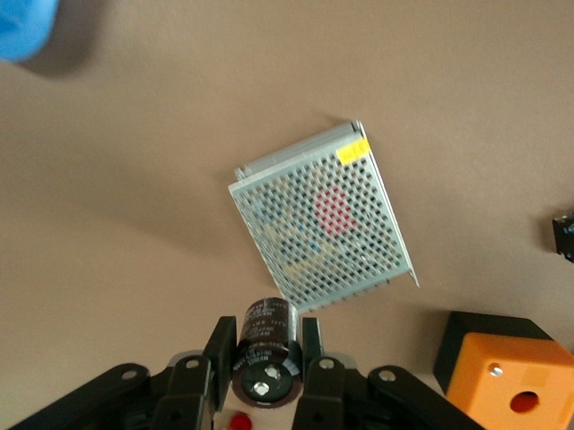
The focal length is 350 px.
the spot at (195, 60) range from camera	9.8 inches
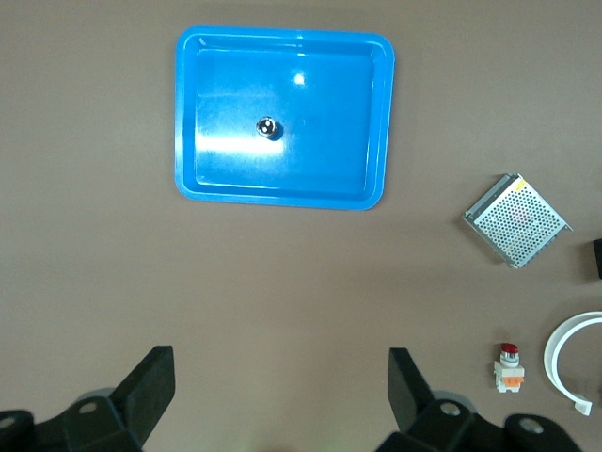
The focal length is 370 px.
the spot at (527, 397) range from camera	25.7 inches
